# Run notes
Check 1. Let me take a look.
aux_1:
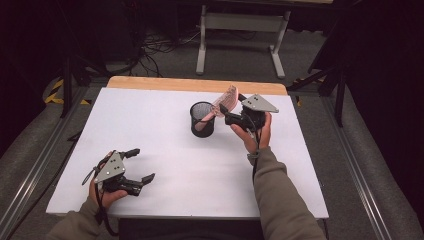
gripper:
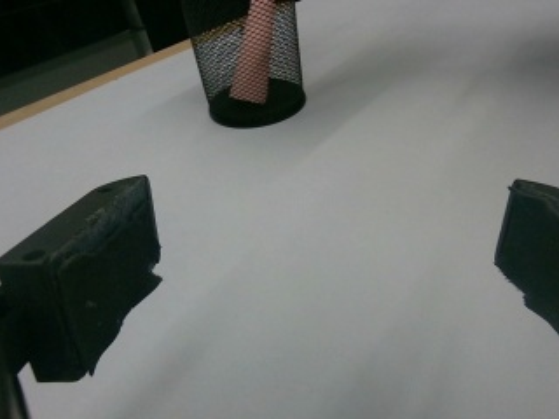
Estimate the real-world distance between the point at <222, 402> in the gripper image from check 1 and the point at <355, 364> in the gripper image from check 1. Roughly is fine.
5 centimetres
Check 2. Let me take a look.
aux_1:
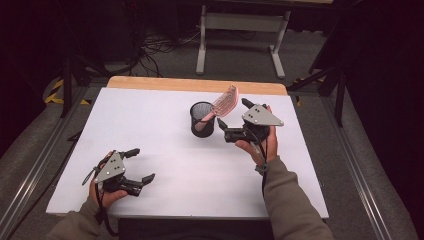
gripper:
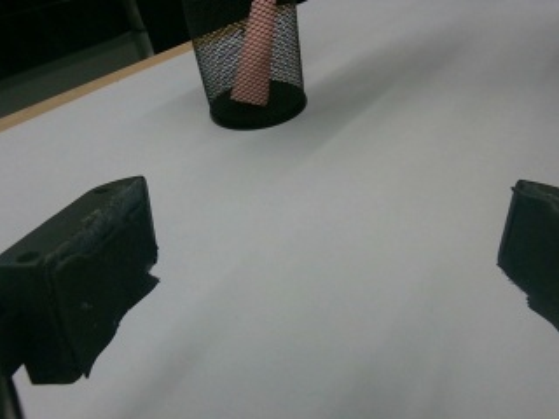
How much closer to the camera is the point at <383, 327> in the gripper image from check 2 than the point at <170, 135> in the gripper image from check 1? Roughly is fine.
16 centimetres
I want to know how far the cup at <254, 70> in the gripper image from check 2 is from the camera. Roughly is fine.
28 centimetres
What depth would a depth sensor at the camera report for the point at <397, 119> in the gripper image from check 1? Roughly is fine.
28 centimetres
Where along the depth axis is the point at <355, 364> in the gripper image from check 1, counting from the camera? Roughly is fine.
14 centimetres
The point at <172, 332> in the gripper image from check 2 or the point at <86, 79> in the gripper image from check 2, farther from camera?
The point at <86, 79> in the gripper image from check 2
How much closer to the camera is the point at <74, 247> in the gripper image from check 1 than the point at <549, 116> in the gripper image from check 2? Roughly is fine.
19 centimetres
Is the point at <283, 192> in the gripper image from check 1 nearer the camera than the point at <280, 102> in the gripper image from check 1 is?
Yes
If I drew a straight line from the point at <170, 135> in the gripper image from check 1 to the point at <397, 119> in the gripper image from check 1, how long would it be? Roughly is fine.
18 centimetres
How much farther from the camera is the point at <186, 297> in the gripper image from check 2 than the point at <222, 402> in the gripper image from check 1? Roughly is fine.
4 centimetres
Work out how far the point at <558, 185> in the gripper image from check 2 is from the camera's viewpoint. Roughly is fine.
20 centimetres
